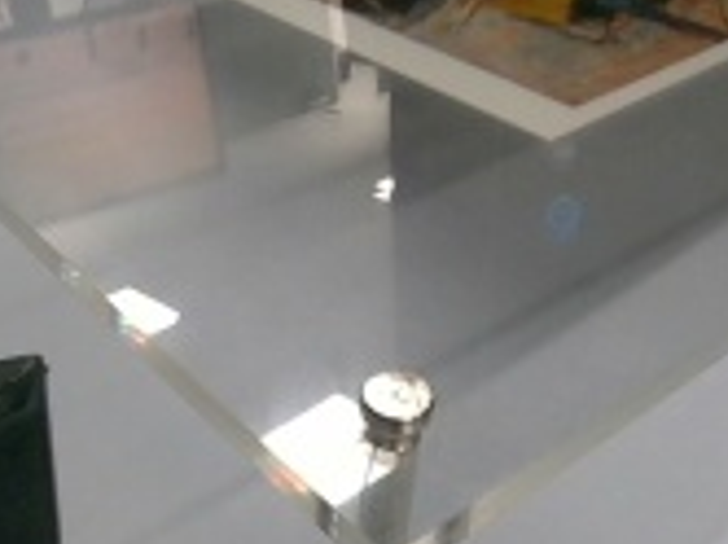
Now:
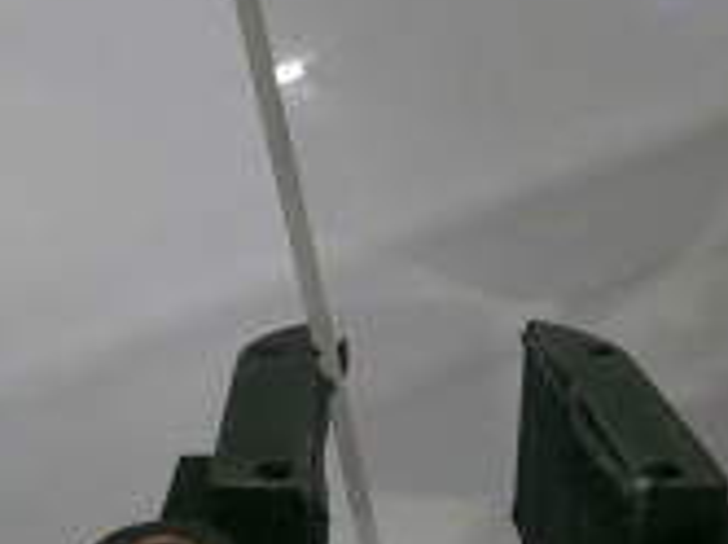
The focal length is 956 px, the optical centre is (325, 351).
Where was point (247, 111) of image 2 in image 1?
hidden
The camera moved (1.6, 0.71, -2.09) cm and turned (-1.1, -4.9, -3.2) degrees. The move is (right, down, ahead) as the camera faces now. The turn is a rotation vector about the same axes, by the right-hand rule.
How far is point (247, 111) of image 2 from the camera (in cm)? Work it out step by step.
Match in image 1: hidden, so can't triangulate
Depth ≈ 25.0 cm
